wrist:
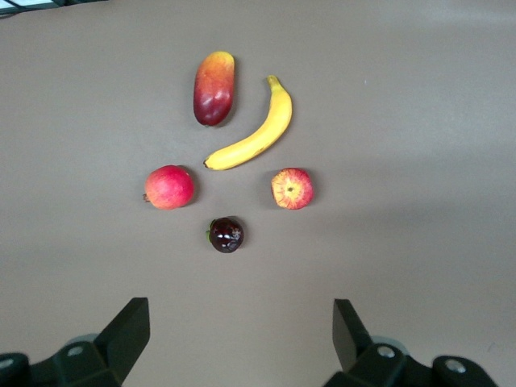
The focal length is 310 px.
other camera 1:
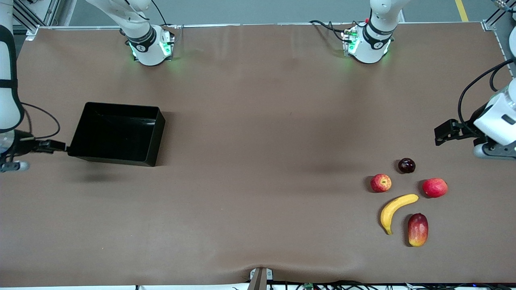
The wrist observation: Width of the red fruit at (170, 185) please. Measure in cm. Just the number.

8

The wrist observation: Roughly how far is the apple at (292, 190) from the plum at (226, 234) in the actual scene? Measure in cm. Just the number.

13

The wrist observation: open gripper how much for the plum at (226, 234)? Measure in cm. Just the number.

6

